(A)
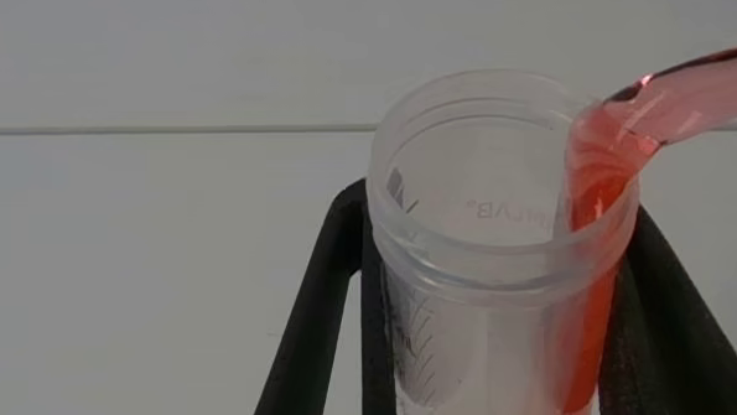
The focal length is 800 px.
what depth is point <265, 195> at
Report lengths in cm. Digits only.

40.8

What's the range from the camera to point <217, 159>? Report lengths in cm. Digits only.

42.1

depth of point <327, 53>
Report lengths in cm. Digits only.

44.1

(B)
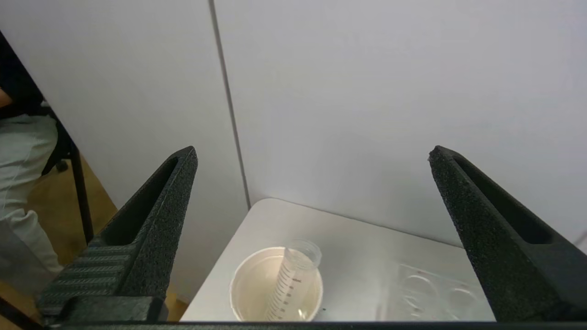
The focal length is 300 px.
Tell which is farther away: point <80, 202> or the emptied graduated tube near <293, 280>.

point <80, 202>

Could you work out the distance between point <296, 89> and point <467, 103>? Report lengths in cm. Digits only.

16.9

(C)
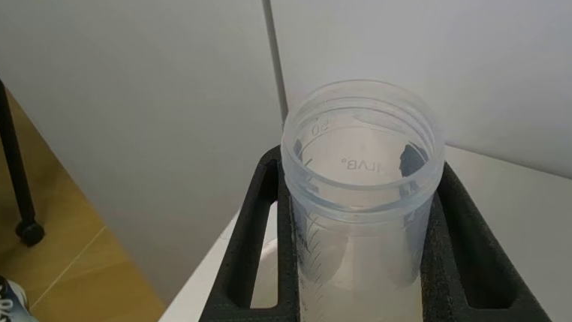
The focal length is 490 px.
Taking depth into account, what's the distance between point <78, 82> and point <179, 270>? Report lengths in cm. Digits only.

44.0

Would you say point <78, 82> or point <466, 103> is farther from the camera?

point <78, 82>

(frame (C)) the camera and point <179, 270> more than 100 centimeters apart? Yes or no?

no

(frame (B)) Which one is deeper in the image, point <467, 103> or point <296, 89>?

point <296, 89>

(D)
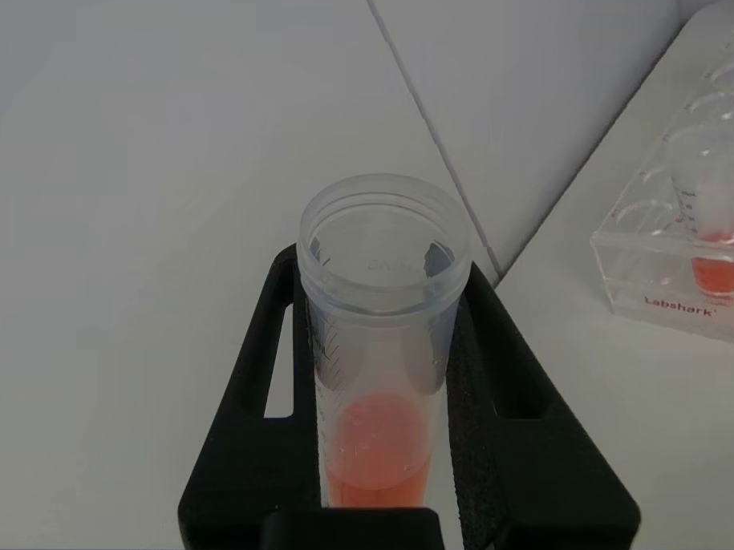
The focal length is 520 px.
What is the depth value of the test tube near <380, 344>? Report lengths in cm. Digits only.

10.2

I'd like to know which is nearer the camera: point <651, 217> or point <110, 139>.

point <110, 139>

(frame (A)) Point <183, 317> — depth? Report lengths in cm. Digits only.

38.4

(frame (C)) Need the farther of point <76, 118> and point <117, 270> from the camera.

point <117, 270>

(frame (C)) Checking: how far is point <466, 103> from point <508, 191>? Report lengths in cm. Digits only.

5.7

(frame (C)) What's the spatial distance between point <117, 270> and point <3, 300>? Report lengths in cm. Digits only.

24.7

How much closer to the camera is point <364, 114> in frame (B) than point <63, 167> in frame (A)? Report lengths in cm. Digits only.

11.4

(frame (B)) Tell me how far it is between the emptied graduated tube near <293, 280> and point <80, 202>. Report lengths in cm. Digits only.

134.7

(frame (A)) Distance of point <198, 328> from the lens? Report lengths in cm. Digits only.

38.0

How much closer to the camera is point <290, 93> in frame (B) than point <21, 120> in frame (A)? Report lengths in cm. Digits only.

11.2

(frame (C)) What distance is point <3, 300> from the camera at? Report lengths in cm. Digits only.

108.9

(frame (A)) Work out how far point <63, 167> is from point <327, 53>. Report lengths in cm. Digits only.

15.2

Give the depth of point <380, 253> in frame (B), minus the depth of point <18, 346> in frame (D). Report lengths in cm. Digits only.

15.2

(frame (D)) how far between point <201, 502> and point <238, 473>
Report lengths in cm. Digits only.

0.6

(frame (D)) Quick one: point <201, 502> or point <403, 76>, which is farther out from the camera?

point <403, 76>

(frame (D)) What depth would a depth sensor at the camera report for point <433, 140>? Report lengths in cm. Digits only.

37.8

